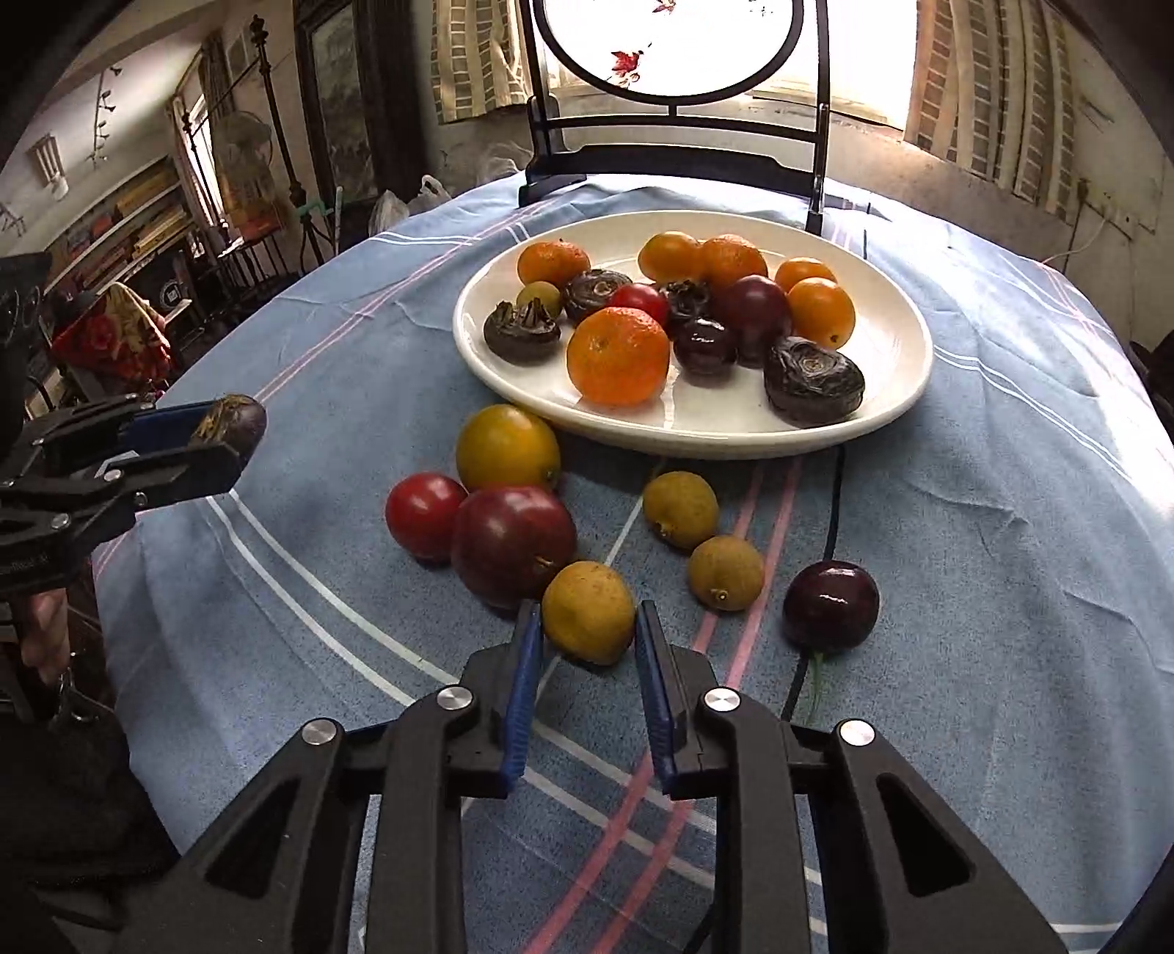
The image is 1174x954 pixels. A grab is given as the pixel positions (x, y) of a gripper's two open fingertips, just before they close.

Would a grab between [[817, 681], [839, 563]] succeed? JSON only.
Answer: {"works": true}

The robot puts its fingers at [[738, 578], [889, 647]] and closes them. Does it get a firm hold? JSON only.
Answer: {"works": false, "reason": "blocked"}

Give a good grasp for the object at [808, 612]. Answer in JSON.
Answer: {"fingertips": [[809, 685], [831, 556]]}

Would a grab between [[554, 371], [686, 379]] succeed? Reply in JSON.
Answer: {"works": true}

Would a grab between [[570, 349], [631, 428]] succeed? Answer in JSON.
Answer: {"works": true}

